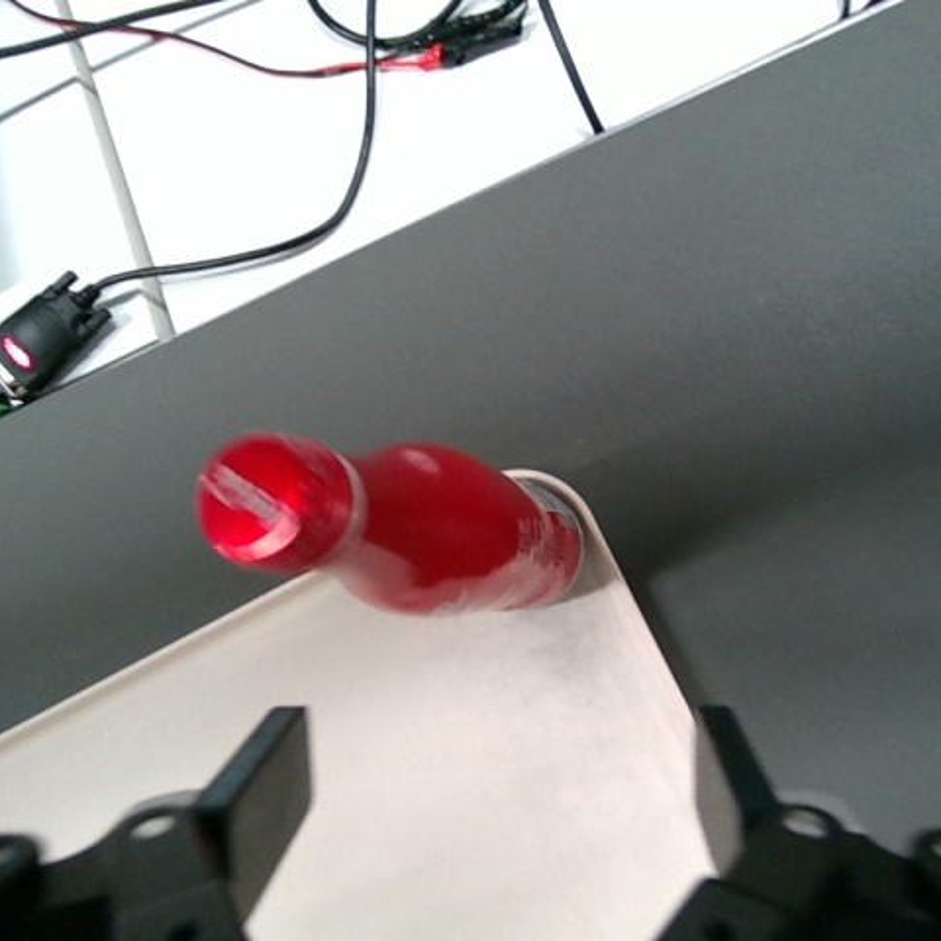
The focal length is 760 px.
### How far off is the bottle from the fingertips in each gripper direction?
1.7 centimeters left / 3.7 centimeters up / 2.6 centimeters forward

